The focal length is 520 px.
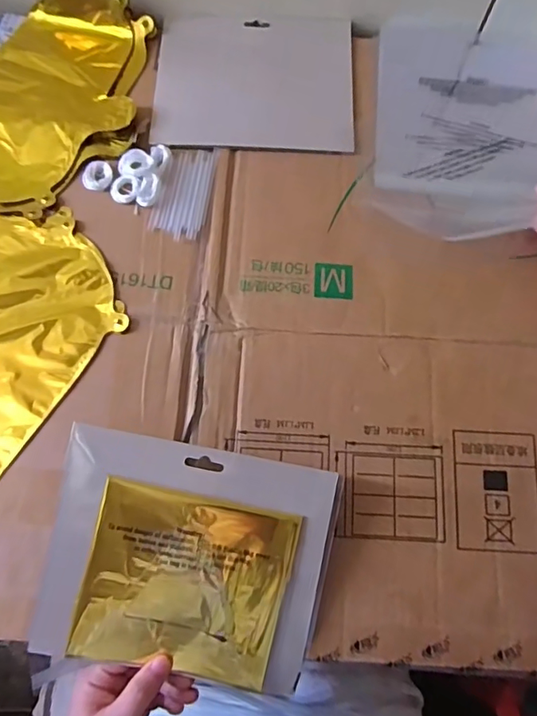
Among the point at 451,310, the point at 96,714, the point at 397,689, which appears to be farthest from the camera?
the point at 397,689

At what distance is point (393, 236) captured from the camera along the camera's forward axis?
0.465 meters

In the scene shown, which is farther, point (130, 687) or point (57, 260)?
point (57, 260)

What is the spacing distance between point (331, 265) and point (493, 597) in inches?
11.57

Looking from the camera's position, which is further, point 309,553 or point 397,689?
point 397,689

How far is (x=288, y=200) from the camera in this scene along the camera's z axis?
477 millimetres

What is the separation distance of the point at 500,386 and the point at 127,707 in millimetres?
370

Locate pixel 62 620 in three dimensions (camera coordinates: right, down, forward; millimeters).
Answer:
(-149, 190, 373)

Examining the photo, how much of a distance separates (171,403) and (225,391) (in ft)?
0.146

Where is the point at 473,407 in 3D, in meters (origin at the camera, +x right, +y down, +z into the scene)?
(0.169, 0.040, 0.424)

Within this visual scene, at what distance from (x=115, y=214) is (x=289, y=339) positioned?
0.197m

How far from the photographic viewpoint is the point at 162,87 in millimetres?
552

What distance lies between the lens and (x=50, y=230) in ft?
1.520

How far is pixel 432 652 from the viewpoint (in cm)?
37.8

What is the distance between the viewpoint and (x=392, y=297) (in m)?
0.445

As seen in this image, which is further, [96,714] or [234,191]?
[234,191]

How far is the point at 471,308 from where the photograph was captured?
1.453 ft

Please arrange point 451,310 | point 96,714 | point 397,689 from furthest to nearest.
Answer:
1. point 397,689
2. point 451,310
3. point 96,714

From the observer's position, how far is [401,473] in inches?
16.10

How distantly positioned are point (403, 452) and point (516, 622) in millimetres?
147

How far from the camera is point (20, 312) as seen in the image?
0.440 meters

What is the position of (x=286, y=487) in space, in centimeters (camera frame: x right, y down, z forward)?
(1.3, 9.5, 37.9)
